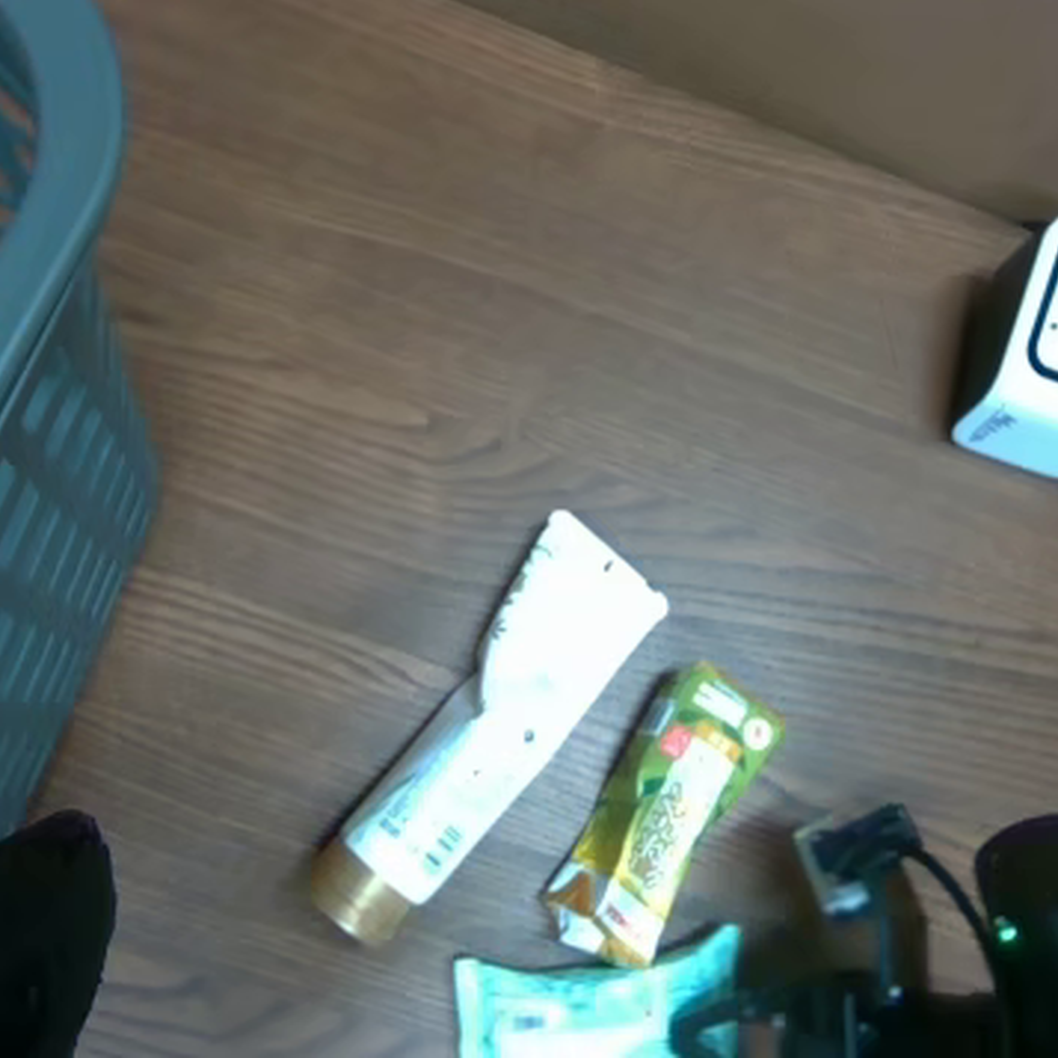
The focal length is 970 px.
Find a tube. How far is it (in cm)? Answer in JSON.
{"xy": [579, 611], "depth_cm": 46.5}
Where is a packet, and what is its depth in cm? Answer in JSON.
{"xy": [703, 742], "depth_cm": 44.2}
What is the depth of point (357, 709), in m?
0.462
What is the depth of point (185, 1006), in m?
0.418
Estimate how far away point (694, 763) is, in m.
0.439
